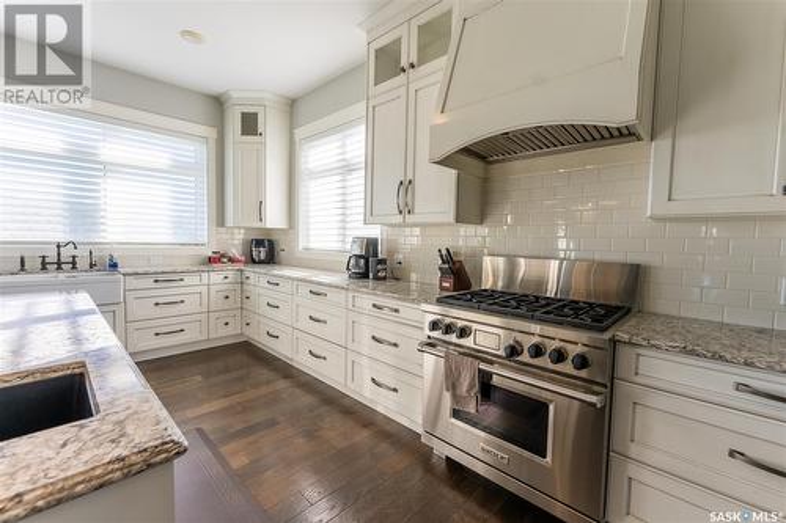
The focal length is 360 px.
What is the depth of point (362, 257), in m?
3.08
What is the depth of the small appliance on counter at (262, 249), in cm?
437.3
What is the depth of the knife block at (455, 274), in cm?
234.4
